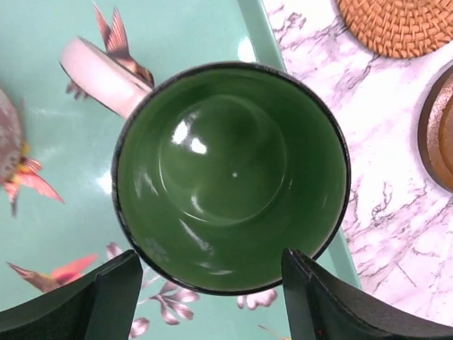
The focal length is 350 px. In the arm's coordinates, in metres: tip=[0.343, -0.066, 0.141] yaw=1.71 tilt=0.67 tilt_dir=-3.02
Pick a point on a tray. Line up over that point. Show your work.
Tray: pixel (10, 36)
Spot straight below the gripper: (211, 231)
Error right in the image ~ -0.132 m
Error up in the image ~ 0.116 m
Image right, in the arm's axes = (cos(yaw), sin(yaw)) = (cos(1.71), sin(1.71)) = (-0.139, 0.990)
Image up, in the arm's axes = (-sin(yaw), cos(yaw)) = (-0.990, -0.139)
Move = error right * image right + error up * image up = -0.132 * (-0.139, 0.990) + 0.116 * (-0.990, -0.139) = (-0.096, -0.147) m
New position = tip + move = (0.343, -0.066) + (-0.096, -0.147) = (0.247, -0.213) m
Distance to move = sqrt((-0.096)**2 + (-0.147)**2) = 0.176 m
Lined up to begin with (within 0.02 m)? 0.176 >= 0.02, so no
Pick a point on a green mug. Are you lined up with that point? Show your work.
Green mug: pixel (230, 170)
Spot straight below the gripper: (211, 231)
Error right in the image ~ 0.012 m
Error up in the image ~ 0.033 m
Image right, in the arm's axes = (cos(yaw), sin(yaw)) = (cos(1.71), sin(1.71)) = (-0.139, 0.990)
Image up, in the arm's axes = (-sin(yaw), cos(yaw)) = (-0.990, -0.139)
Move = error right * image right + error up * image up = 0.012 * (-0.139, 0.990) + 0.033 * (-0.990, -0.139) = (-0.034, 0.007) m
New position = tip + move = (0.343, -0.066) + (-0.034, 0.007) = (0.309, -0.059) m
Distance to move = sqrt((-0.034)**2 + 0.007**2) = 0.035 m
Lined up (within 0.02 m)? 0.035 >= 0.02, so no
